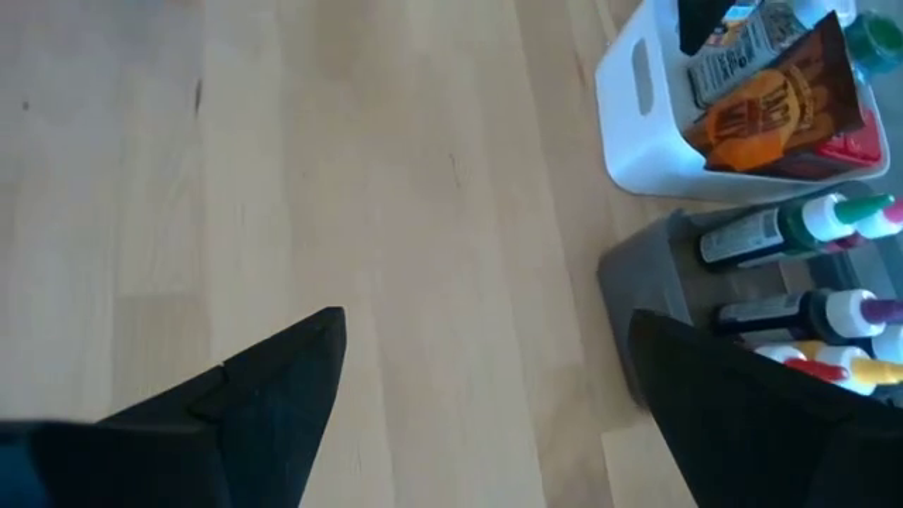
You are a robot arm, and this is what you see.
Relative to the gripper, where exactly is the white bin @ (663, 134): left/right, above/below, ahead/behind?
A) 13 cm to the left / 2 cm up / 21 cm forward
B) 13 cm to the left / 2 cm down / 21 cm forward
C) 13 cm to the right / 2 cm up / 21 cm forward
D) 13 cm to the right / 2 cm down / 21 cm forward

C) 13 cm to the right / 2 cm up / 21 cm forward

